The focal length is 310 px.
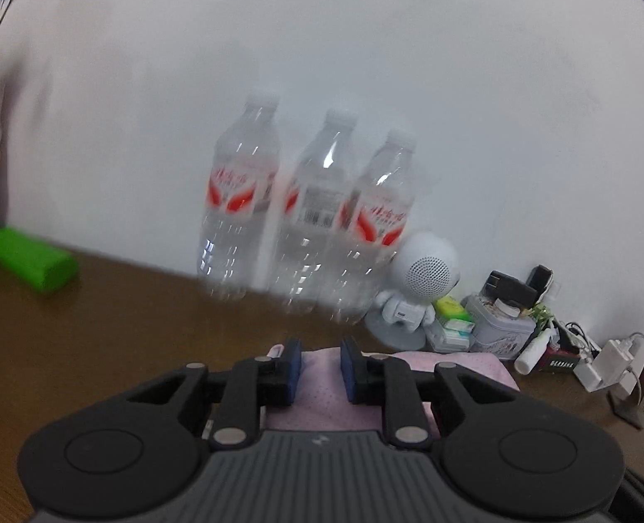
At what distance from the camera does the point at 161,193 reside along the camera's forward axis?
34.6cm

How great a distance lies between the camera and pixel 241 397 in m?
0.075

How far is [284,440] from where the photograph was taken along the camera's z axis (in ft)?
0.186

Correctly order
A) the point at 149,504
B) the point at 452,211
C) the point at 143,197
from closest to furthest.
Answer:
the point at 149,504 → the point at 143,197 → the point at 452,211

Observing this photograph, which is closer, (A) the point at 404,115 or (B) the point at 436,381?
(B) the point at 436,381

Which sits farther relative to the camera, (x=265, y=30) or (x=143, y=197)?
(x=143, y=197)

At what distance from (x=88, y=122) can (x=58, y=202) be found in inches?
4.95

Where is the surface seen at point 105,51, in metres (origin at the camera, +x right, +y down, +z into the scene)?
(-0.281, -0.276, 0.260)

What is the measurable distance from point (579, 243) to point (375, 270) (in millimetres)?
432

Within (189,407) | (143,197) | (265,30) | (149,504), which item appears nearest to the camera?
(149,504)

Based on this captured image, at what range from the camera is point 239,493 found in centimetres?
4.0

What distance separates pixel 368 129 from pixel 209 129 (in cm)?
18.7

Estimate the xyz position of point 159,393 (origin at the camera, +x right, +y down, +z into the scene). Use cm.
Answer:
(-4.7, 3.7, 7.5)

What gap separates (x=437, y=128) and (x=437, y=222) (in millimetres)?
126

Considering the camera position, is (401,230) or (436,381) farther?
(401,230)

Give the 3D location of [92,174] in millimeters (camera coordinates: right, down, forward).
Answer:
(-306, -118, 321)

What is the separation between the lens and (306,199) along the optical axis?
33.1cm

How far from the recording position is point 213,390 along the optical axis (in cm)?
8.5

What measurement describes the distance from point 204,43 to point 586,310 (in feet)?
2.795

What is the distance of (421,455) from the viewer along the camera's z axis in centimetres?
5.1

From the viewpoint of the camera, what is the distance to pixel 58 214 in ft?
1.083

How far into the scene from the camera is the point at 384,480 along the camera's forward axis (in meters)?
0.044

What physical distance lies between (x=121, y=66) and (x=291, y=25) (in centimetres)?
21.9
